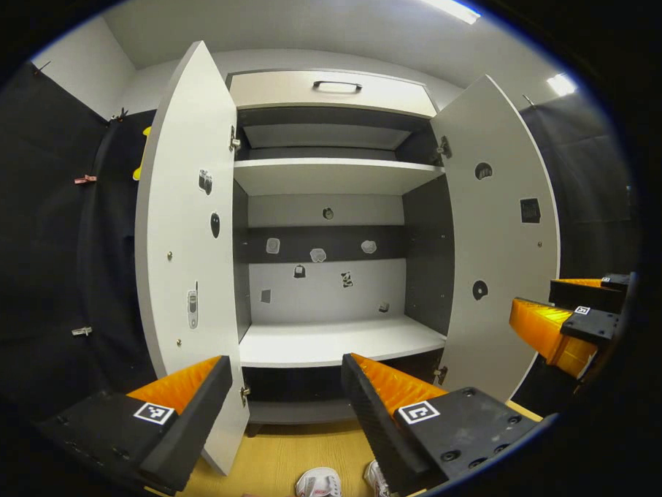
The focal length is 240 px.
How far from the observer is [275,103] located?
40.9cm

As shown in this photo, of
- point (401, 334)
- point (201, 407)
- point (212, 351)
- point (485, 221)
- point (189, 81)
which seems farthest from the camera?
point (401, 334)

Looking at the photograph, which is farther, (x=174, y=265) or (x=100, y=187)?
(x=100, y=187)

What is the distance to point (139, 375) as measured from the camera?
0.585 meters

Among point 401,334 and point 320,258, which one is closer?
point 401,334

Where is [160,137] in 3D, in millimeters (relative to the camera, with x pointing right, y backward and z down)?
(-148, -147, -117)

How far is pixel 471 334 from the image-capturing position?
1.209 feet

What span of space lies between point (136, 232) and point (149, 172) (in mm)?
61

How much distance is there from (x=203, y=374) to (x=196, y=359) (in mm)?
146

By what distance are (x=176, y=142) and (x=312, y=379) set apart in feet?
2.313

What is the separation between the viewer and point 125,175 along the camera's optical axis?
2.097ft

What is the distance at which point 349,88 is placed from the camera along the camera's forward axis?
17.17 inches

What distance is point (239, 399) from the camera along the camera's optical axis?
0.345 meters

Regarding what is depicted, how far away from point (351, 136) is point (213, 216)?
0.515 meters

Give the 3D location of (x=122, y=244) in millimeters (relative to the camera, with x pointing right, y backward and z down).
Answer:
(-786, -630, -18)

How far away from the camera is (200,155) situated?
24.6cm

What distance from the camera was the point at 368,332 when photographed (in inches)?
22.25

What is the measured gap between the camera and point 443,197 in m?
0.501

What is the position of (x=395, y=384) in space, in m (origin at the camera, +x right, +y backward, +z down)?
(0.039, -0.102, 0.080)

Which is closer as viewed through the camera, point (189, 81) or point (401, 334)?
point (189, 81)

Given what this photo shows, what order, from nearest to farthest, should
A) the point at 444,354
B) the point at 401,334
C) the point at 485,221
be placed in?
the point at 485,221 < the point at 444,354 < the point at 401,334

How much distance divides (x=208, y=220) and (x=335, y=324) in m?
0.500

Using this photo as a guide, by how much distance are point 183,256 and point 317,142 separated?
0.601 m
